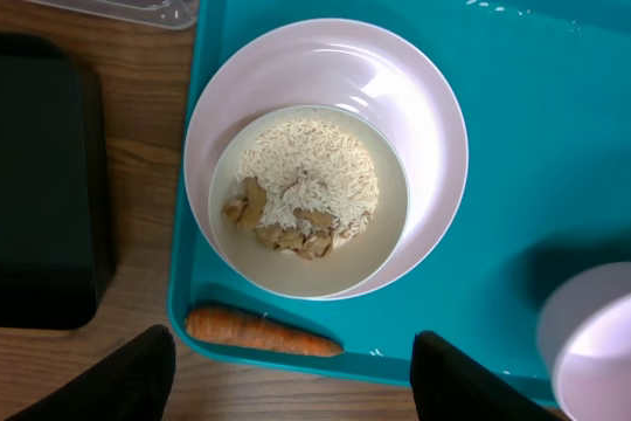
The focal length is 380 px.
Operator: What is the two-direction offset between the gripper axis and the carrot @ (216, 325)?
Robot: 5.6cm left, 12.5cm down.
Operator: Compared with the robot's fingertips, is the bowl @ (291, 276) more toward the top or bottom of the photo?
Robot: Top.
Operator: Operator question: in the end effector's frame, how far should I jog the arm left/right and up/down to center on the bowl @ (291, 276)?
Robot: 0.2cm left, 8.2cm down.
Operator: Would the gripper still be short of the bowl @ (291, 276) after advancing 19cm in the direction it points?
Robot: Nope.
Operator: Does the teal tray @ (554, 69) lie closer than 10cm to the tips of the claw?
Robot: Nope.
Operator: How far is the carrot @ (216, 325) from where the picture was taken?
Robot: 27.7cm.
